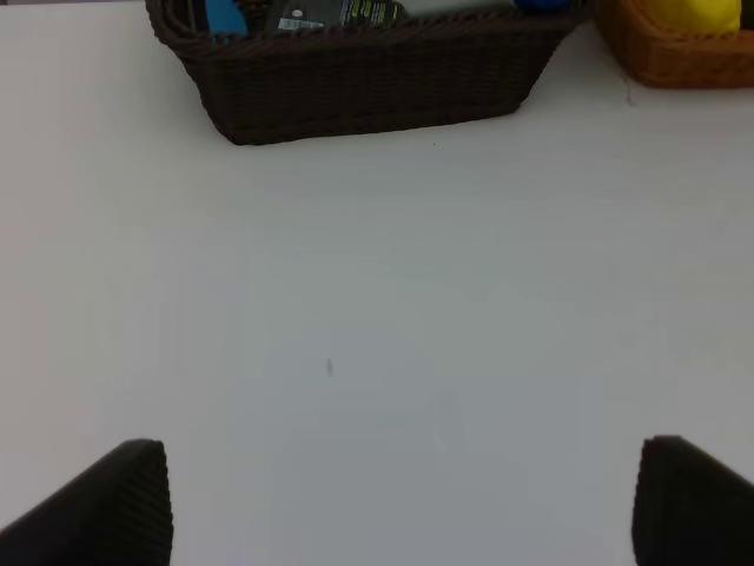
Query: How much more forward travel do the fingers need to be level with the dark basket @ (377,81)?
Result: 416 mm
Query: Lateral offset, tool tip to the dark basket @ (377,81)?
Result: 5 mm left
Query: From what the wrist cam shows, up or down to be dead-on the dark basket @ (377,81)?
Result: Up
